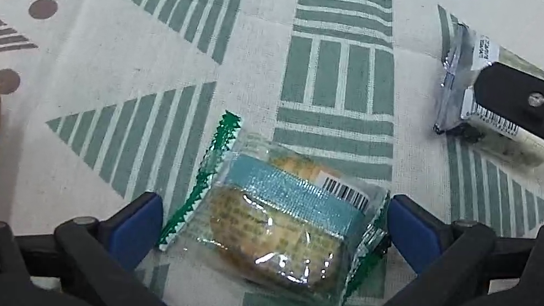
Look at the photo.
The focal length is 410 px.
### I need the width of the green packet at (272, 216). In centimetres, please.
approximately 4.9 centimetres

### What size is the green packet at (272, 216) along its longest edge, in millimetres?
approximately 74 millimetres

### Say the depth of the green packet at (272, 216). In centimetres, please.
approximately 13.6 centimetres

